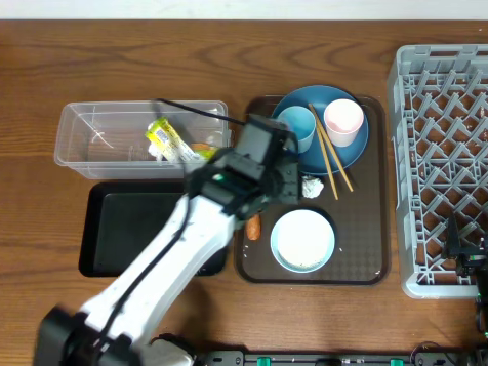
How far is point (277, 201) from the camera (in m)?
0.716
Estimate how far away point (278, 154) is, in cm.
61.7
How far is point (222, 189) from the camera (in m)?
0.542
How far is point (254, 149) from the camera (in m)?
0.586
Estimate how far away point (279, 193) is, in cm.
70.5
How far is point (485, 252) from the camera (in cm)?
69.5
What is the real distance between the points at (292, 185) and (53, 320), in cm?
37.9
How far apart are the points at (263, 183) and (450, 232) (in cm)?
30.7
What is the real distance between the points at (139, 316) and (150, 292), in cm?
2.5
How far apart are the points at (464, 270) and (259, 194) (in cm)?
35.8
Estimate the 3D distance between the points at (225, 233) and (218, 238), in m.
0.009
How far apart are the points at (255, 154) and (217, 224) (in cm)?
11.6
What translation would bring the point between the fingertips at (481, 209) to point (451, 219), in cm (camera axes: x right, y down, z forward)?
-5.3, 1.5, -1.5
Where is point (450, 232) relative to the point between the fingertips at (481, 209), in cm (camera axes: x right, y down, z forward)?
-6.1, 3.3, -3.3
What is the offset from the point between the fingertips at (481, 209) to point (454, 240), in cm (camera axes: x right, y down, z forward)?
-5.9, 4.4, -4.6
